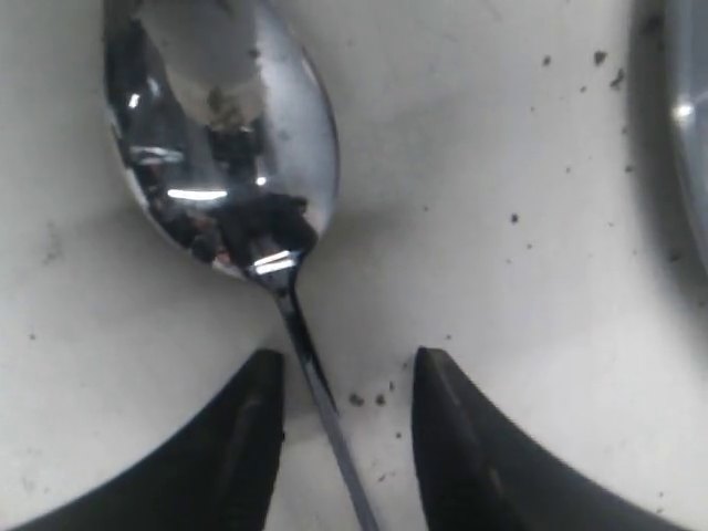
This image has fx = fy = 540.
Calculate the tool-frame translation, excluding approach, that aligns the gripper with the spoon.

22 mm left, then 60 mm up.

